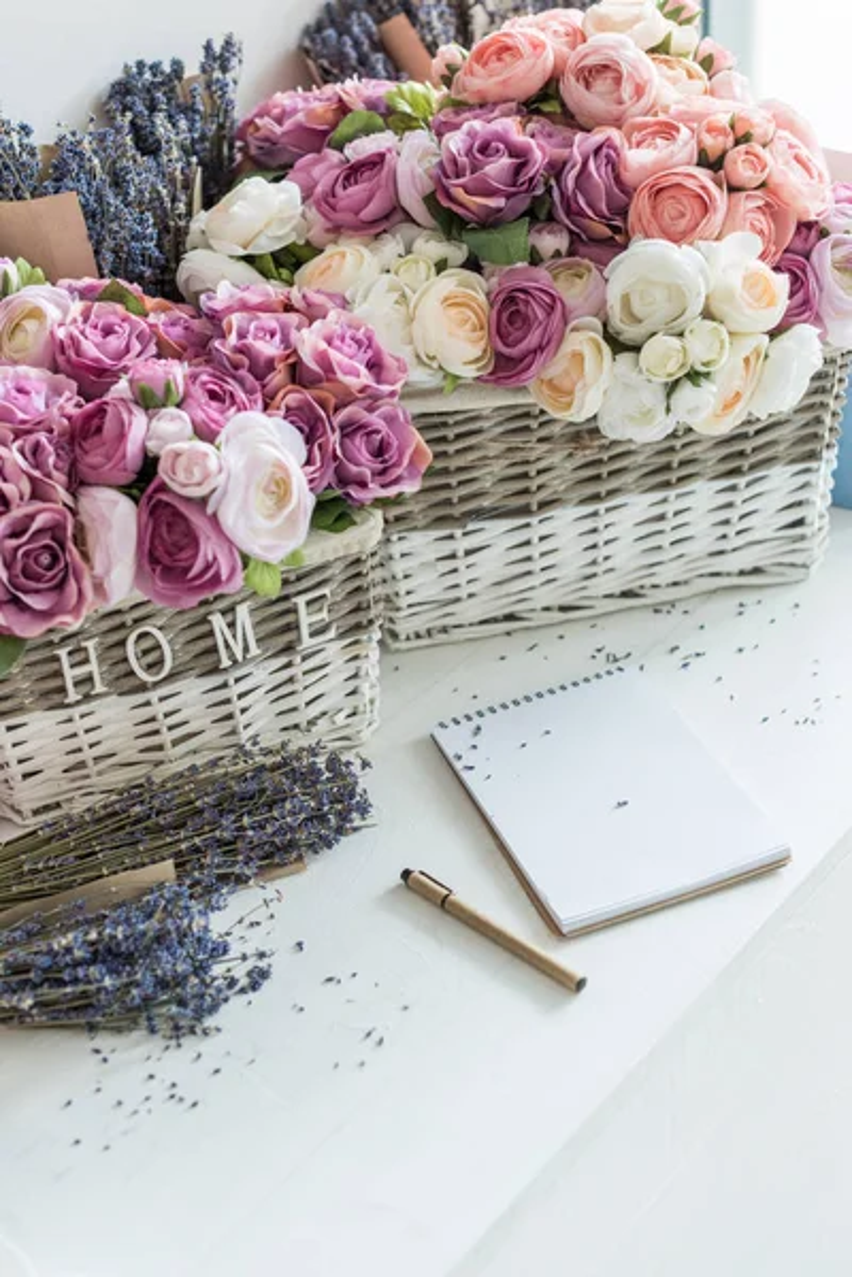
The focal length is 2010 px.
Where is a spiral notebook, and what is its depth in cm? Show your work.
Position in the image: (608, 801)
Edges: (441, 724), (769, 869)
Apparent size = sqrt((769 - 441)^2 + (869 - 724)^2) = 359 px
Actual size ≈ 23.1 cm
Distance from the camera = focal length * actual size / apparent size = 2010 * 23.1 / 359 = 129.3 cm
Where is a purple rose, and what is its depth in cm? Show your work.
Position in the image: (182, 552)
Edges: (148, 490), (209, 596)
Apparent size = sqrt((209 - 148)^2 + (596 - 490)^2) = 122 px
Actual size ≈ 7.1 cm
Distance from the camera = focal length * actual size / apparent size = 2010 * 7.1 / 122 = 117.0 cm
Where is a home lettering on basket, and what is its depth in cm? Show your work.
Position in the image: (162, 656)
Edges: (62, 675), (329, 616)
Apparent size = sqrt((329 - 62)^2 + (675 - 616)^2) = 273 px
Actual size ≈ 16.9 cm
Distance from the camera = focal length * actual size / apparent size = 2010 * 16.9 / 273 = 124.4 cm
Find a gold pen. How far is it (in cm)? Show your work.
Position in the image: (488, 929)
Edges: (403, 871), (582, 988)
Apparent size = sqrt((582 - 403)^2 + (988 - 871)^2) = 214 px
Actual size ≈ 13.0 cm
Distance from the camera = focal length * actual size / apparent size = 2010 * 13.0 / 214 = 122.1 cm
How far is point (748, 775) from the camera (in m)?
1.324
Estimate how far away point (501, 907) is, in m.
1.225
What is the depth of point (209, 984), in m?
1.157
